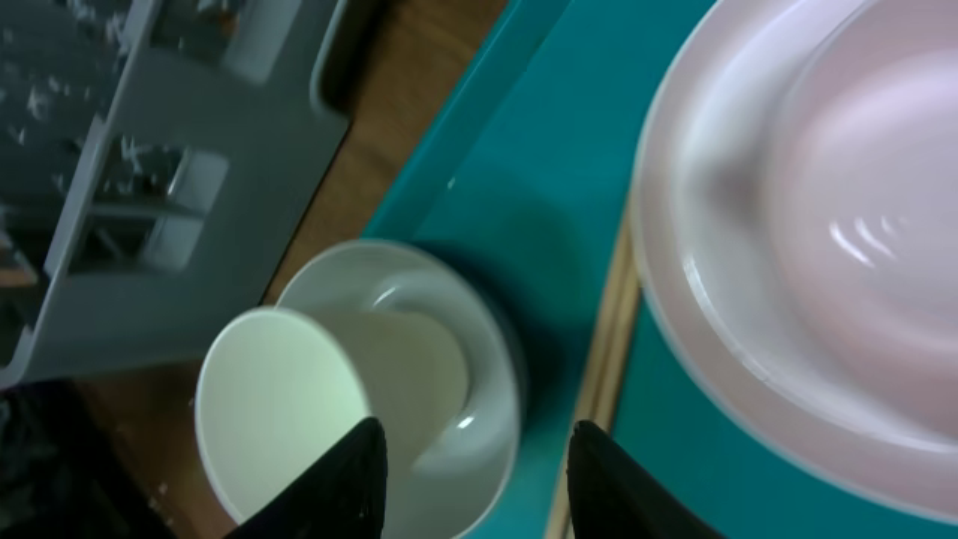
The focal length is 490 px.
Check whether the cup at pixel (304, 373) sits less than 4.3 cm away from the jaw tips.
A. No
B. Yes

A. No

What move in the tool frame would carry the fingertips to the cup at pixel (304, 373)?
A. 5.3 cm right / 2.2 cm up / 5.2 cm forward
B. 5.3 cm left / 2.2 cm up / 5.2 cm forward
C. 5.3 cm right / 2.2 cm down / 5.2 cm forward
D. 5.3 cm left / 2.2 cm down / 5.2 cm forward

D. 5.3 cm left / 2.2 cm down / 5.2 cm forward

